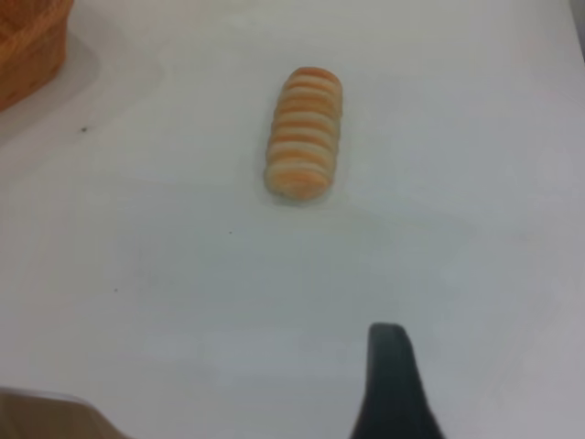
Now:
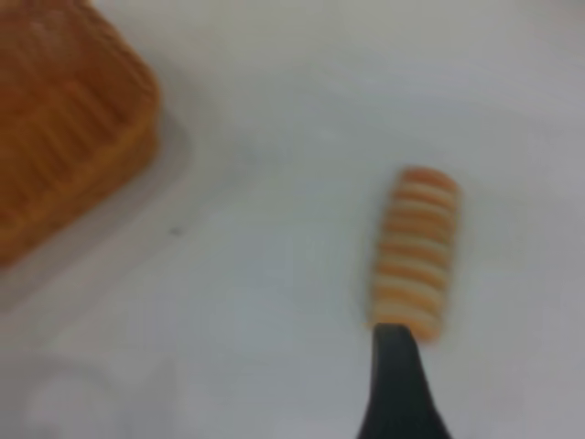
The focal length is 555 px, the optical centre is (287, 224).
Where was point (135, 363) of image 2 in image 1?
[51, 233]
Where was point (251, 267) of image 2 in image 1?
[161, 154]
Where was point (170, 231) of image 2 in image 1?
[82, 128]
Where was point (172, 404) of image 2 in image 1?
[90, 264]
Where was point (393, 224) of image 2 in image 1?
[287, 107]
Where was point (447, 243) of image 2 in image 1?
[331, 117]
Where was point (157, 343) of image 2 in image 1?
[72, 216]
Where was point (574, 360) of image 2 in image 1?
[436, 208]
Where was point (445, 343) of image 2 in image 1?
[334, 202]
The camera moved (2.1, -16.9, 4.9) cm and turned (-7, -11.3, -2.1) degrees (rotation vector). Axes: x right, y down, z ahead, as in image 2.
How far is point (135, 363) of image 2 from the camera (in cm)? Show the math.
Same point in image 1: (51, 233)
Lens distortion: small
Corrected for the turn = (51, 233) rotated by (7, 11.3, 2.1) degrees = (172, 160)
Disparity in y = 160 - 363 = -203 px
Pixels from centre = 160 - 224 = -64 px
Depth = (focal length * move down - pixels from centre * move ahead) / disparity = (555 * (-16.9) - (-64) * 4.9) / (-203) = (-9379.5 - (-313.6)) / (-203) = -9065.9 / (-203) = 44.7 cm
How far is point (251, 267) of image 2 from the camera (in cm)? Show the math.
Same point in image 1: (161, 154)
Lens distortion: small
Corrected for the turn = (161, 154) rotated by (7, 11.3, 2.1) degrees = (275, 83)
Disparity in y = 83 - 267 = -184 px
Pixels from centre = 83 - 224 = -141 px
Depth = (focal length * move down - pixels from centre * move ahead) / disparity = (555 * (-16.9) - (-141) * 4.9) / (-184) = (-9379.5 - (-690.9)) / (-184) = -8688.6 / (-184) = 47.2 cm
